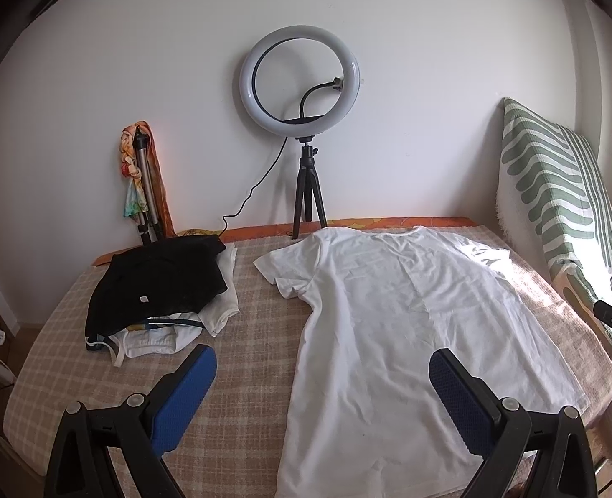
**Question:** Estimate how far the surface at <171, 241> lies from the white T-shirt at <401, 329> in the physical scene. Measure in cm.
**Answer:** Approx. 40.3 centimeters

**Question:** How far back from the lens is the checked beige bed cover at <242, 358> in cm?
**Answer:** Approx. 30.7 centimeters

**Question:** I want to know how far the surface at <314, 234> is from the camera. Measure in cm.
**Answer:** Approx. 55.4 centimeters

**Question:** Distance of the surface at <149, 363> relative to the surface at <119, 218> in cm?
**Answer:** Approx. 52.2 centimeters

